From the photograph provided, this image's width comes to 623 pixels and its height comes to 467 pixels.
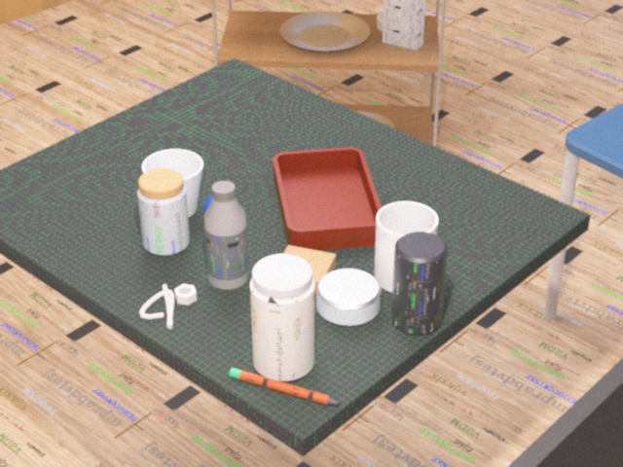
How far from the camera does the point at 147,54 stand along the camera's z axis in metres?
3.698

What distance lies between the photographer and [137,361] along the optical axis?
2.547 meters

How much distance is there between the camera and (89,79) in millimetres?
3570

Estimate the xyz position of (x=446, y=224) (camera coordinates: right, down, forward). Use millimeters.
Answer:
(196, -13, 1750)

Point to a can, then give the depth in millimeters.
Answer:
(419, 282), 1494 millimeters

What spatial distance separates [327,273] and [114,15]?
2516 millimetres

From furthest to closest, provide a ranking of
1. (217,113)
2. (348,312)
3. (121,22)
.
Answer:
(121,22)
(217,113)
(348,312)

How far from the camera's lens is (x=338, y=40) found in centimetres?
311.0

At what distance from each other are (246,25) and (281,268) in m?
1.868

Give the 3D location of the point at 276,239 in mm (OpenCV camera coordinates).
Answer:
(-49, 9, 1719)

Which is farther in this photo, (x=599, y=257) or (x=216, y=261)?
(x=599, y=257)

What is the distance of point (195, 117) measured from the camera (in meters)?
2.004

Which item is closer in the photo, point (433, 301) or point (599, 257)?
point (433, 301)

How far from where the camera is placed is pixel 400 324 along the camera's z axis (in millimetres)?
1545

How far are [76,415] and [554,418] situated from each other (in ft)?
3.139

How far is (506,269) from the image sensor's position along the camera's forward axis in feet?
5.448

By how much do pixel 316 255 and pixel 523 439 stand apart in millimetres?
898

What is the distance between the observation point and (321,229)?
167.8 cm
